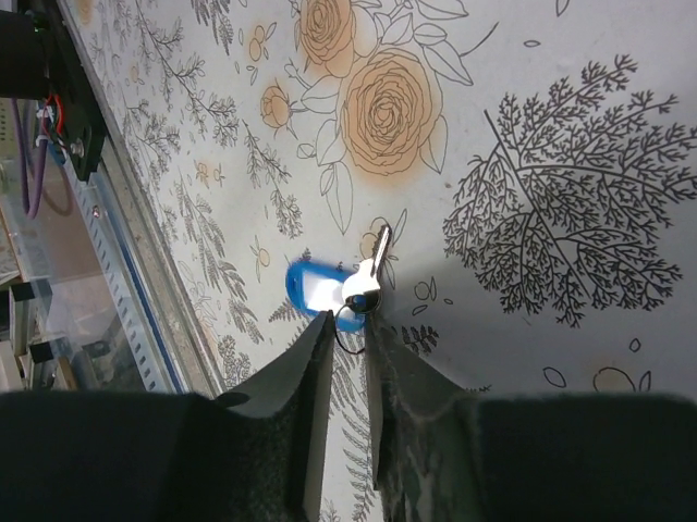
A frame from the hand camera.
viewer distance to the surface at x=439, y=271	13.0 cm
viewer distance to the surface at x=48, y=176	46.4 cm
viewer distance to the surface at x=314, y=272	16.6 cm
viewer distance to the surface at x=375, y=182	14.2 cm
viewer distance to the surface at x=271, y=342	20.5 cm
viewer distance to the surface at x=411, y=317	14.1 cm
